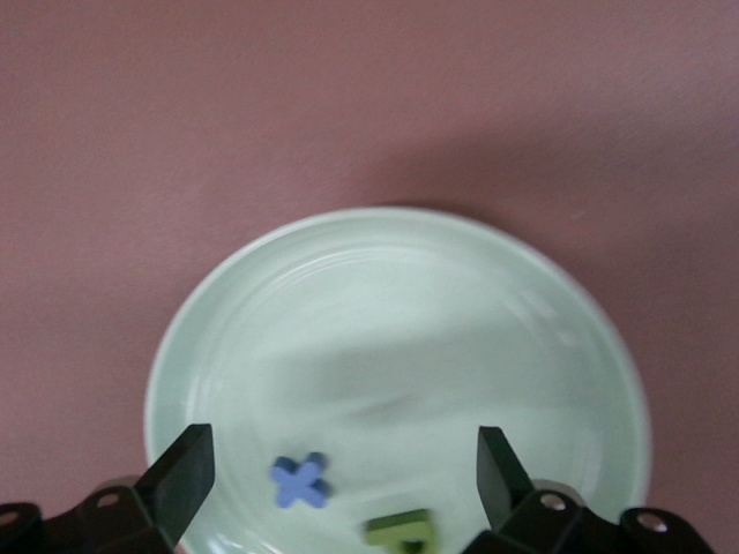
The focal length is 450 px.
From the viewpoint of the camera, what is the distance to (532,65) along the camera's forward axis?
0.171 m

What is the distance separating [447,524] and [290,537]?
7.5 cm

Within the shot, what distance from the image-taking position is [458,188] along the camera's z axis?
18.2 centimetres

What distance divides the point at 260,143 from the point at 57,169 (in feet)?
0.313

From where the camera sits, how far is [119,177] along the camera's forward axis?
19.6cm

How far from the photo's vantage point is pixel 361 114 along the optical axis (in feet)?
0.593

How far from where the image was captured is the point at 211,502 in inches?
8.13

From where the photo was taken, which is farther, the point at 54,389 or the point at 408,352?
the point at 54,389

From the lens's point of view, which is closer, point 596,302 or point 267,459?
point 596,302

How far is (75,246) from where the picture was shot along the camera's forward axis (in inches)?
8.06

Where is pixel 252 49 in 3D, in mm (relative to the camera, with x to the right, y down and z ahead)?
(-49, -95, 180)

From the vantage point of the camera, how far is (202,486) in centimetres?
14.2

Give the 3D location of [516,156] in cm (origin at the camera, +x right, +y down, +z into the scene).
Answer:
(5.7, -5.0, 17.7)

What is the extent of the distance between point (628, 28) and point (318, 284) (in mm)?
154

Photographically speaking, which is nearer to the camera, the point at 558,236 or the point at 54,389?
the point at 558,236

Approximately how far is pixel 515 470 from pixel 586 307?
6.7 cm

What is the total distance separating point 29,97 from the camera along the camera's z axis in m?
0.194

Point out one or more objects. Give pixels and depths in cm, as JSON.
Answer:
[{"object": "green plate", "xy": [393, 312], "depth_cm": 19.0}]
